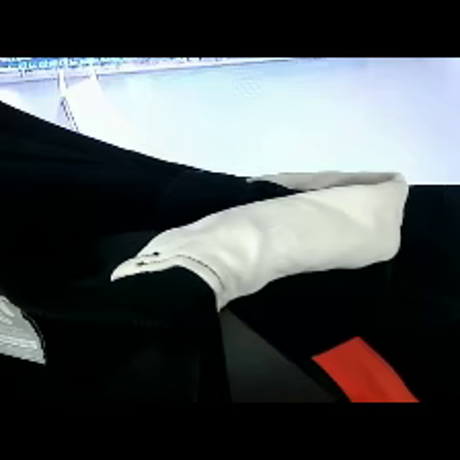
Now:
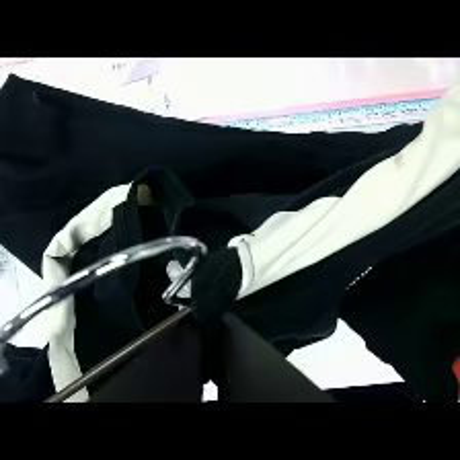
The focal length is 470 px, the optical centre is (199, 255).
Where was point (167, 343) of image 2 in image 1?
on the gripper
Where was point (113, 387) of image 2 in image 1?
on the gripper
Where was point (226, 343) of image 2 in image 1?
on the gripper
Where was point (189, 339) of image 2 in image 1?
on the gripper
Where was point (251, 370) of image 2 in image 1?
on the gripper
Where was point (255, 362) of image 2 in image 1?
on the gripper
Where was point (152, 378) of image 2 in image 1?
on the gripper
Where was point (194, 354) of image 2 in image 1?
on the gripper
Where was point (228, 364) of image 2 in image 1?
on the gripper
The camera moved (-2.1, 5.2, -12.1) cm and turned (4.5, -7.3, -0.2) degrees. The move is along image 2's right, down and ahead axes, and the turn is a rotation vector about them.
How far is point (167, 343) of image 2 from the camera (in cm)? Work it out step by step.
Match in image 1: it moves with the camera, so can't triangulate
Depth ≈ 12.7 cm
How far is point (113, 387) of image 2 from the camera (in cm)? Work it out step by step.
Match in image 1: it moves with the camera, so can't triangulate
Depth ≈ 10.4 cm
